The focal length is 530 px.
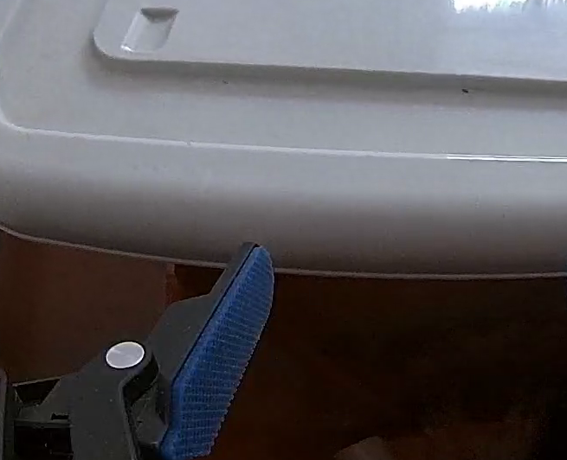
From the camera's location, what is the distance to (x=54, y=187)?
18.6 centimetres

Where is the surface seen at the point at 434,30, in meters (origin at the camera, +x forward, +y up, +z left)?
(0.200, 0.081, -0.060)

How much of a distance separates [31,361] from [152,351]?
51.8cm

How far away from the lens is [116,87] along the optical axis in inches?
8.13

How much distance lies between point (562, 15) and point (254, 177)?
0.501 ft

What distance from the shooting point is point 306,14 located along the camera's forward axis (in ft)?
0.690

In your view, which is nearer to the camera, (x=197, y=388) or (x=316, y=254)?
(x=197, y=388)

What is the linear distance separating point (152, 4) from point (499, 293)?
8.52 inches

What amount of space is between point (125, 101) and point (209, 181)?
57mm

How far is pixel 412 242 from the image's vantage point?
0.551 ft

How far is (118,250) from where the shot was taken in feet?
0.636

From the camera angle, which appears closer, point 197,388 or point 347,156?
point 197,388

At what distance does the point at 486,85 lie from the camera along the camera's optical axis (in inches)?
7.34

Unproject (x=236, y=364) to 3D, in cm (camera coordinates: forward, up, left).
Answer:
(10.2, -2.6, 1.0)

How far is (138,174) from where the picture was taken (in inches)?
7.15

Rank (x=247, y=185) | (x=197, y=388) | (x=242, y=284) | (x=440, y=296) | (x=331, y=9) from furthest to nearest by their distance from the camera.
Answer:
(x=440, y=296)
(x=331, y=9)
(x=247, y=185)
(x=242, y=284)
(x=197, y=388)

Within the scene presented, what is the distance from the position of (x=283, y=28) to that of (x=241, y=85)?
0.105 ft

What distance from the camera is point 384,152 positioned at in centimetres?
17.8

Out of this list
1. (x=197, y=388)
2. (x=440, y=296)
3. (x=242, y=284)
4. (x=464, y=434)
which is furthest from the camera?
(x=464, y=434)

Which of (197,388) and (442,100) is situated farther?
(442,100)

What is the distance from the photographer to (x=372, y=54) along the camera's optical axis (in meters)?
0.198

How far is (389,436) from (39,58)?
38.9 centimetres

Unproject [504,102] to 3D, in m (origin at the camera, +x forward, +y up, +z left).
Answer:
(0.184, 0.047, -0.083)
